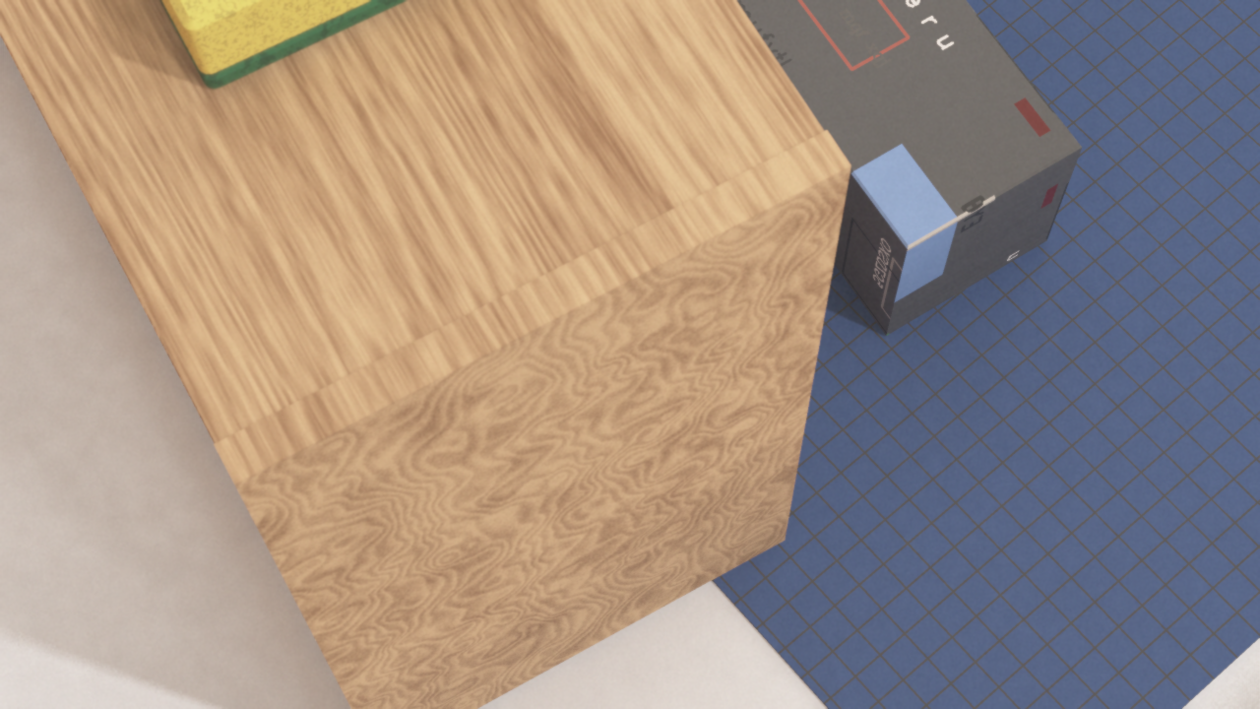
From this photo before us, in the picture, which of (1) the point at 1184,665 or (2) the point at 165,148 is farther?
(1) the point at 1184,665

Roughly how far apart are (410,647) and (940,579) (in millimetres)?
204

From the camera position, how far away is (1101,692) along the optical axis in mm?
751

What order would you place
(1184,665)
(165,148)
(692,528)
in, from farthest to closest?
1. (1184,665)
2. (692,528)
3. (165,148)

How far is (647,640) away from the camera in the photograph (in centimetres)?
76.1

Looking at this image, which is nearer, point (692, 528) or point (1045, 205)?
point (692, 528)

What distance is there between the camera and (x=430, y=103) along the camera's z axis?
52.2 centimetres

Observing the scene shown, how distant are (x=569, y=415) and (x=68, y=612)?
283mm

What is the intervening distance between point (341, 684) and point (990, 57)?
30.4cm

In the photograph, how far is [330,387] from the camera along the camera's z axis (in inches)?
19.46

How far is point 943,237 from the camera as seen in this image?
744mm

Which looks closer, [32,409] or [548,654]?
[548,654]

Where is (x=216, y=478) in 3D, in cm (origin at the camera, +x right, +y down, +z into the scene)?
(-14.4, 4.3, 78.4)

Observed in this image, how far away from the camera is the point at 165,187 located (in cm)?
51.4

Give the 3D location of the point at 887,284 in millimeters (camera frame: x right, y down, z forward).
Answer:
(88, -24, 769)

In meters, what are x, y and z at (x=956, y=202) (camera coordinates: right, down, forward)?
(0.107, -0.050, 0.738)

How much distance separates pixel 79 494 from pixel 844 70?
0.301m

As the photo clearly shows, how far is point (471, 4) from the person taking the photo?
532mm

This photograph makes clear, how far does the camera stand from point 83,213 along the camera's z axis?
824 mm

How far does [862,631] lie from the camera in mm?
759

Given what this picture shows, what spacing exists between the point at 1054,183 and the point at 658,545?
0.191 m

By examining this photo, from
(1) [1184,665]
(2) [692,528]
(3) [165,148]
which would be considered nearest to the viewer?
(3) [165,148]

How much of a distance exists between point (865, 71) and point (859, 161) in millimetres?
34
